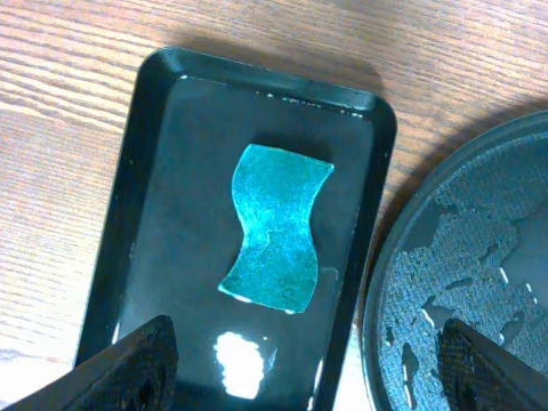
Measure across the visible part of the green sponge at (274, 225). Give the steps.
Real size ≈ 11.4 cm
Edge pixels: (263, 305), (286, 151)
Size in the image = √((286 − 263)² + (305 − 151)²) = 156 px
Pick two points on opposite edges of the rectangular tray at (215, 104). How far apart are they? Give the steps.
Real size ≈ 19.4 cm
Edge pixels: (107, 212), (363, 271)
Size in the image = √((363 − 107)² + (271 − 212)²) = 263 px
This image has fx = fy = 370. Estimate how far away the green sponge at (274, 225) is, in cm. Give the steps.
Distance = focal length × real size ÷ size in the image = 370 × 11.4 ÷ 156 = 27.0 cm
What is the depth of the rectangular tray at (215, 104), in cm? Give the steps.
Distance = focal length × real size ÷ size in the image = 370 × 19.4 ÷ 263 = 27.3 cm
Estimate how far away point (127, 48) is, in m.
0.300
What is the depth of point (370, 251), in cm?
30.5
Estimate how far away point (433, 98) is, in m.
0.307
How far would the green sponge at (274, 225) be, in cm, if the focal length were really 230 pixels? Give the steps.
Distance = focal length × real size ÷ size in the image = 230 × 11.4 ÷ 156 = 16.8 cm
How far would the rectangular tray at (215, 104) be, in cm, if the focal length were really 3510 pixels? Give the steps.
Distance = focal length × real size ÷ size in the image = 3510 × 19.4 ÷ 263 = 258.9 cm
